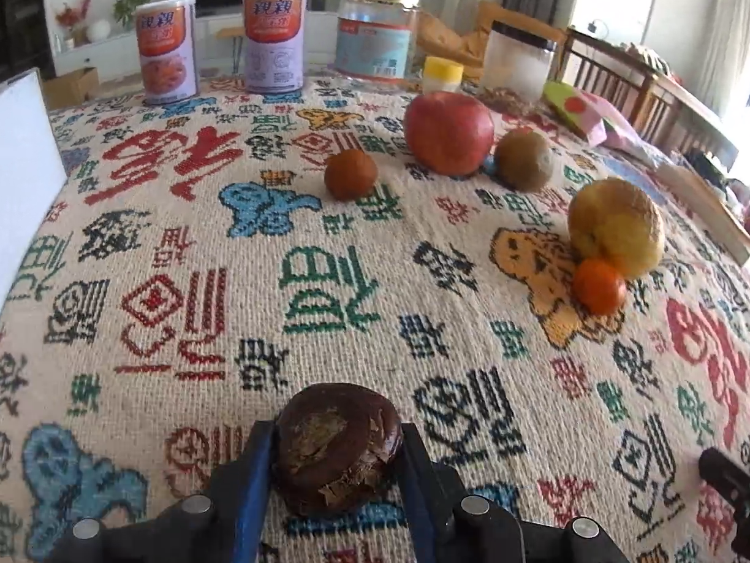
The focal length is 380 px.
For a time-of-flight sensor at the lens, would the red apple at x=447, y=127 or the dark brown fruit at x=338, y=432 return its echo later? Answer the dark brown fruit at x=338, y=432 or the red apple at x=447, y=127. The red apple
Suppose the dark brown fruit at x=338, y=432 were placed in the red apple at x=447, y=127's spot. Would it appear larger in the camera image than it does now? No
